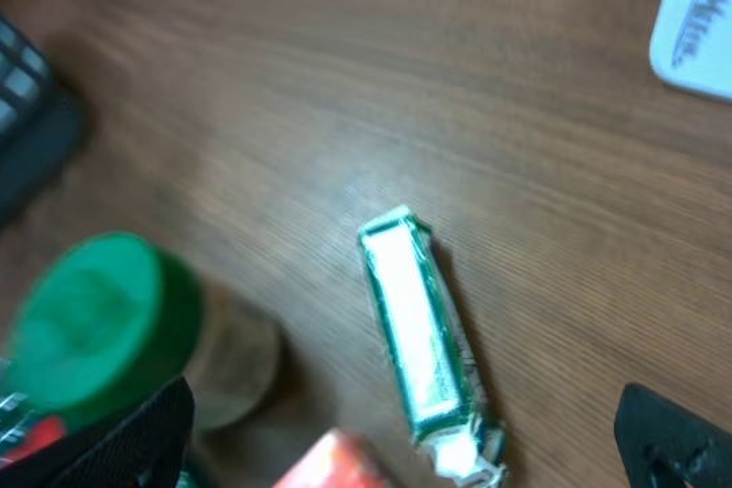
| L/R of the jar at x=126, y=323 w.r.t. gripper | left |
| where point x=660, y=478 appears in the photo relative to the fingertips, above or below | below |
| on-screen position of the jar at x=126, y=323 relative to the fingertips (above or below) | above |
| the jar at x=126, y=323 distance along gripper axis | 50 millimeters |
